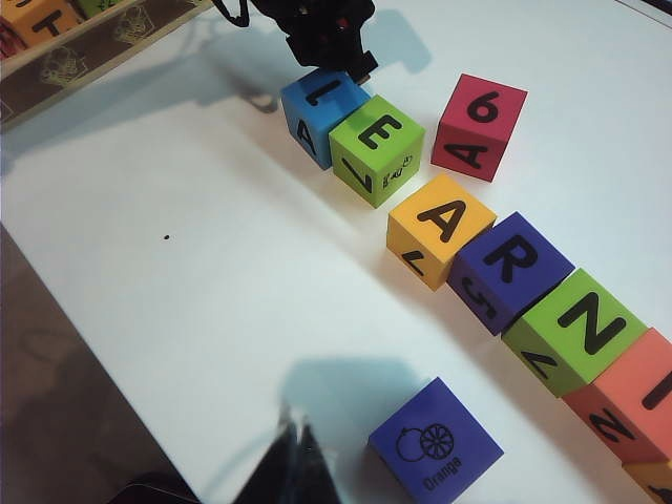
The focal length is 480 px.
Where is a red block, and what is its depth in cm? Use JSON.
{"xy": [480, 126], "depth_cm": 34.2}
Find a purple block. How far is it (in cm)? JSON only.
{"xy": [435, 445], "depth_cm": 25.5}
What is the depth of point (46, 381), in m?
1.092
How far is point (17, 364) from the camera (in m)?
1.114
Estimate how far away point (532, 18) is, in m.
0.454
